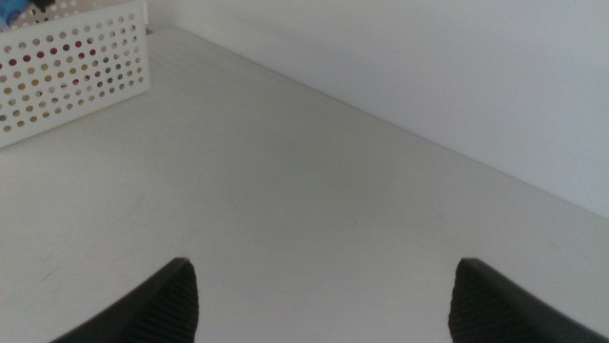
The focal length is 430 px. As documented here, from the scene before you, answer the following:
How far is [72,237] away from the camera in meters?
0.449

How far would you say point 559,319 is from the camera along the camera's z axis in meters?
0.084

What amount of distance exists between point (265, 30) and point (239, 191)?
1.115ft

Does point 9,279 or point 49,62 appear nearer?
point 9,279

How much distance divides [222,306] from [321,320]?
0.093 meters

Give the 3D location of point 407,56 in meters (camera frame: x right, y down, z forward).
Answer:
(0.141, -0.159, 0.597)

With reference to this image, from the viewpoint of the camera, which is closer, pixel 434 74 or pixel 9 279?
pixel 9 279

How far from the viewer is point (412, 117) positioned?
643 millimetres

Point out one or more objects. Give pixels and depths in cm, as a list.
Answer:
- dustbin (77, 59): 55.3 cm
- table (314, 201): 52.1 cm

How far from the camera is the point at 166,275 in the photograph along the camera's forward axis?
0.335 ft

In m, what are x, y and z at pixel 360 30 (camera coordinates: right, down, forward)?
(0.079, -0.204, 0.622)

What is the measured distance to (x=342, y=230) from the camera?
48.8 centimetres

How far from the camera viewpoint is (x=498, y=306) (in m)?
0.093

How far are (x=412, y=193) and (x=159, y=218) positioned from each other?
30.6 centimetres

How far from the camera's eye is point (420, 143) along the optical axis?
63.0 cm

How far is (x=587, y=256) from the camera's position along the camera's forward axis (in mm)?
490

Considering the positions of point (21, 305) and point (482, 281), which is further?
point (21, 305)

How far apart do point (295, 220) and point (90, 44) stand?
1.151ft
